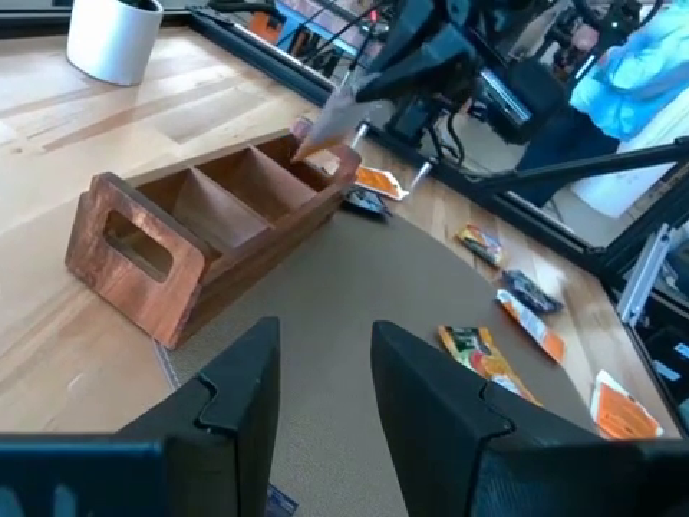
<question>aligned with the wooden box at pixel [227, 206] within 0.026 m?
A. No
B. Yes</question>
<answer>A</answer>
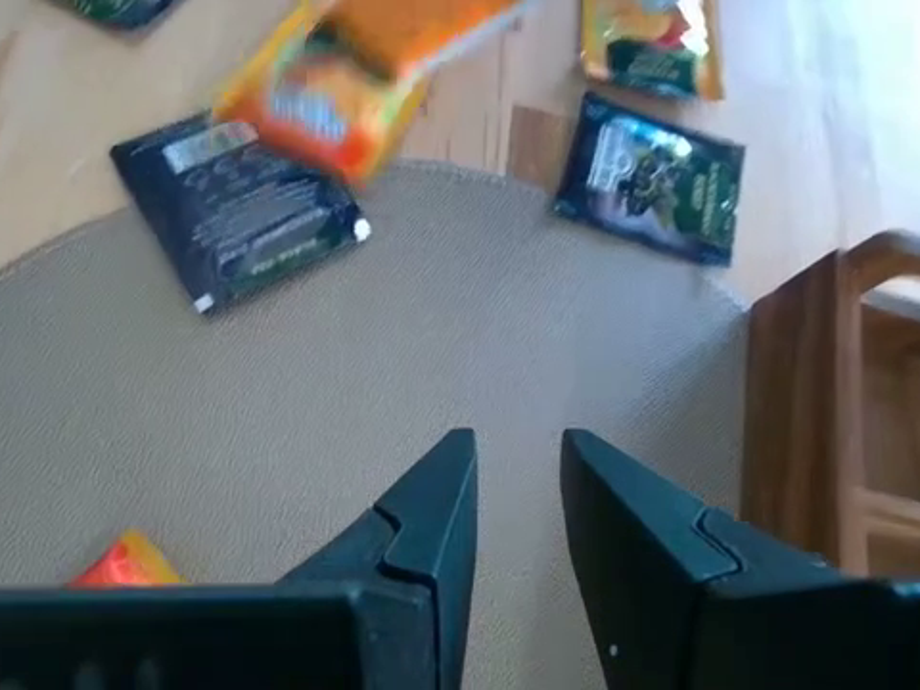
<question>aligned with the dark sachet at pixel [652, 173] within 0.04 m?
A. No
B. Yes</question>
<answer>A</answer>
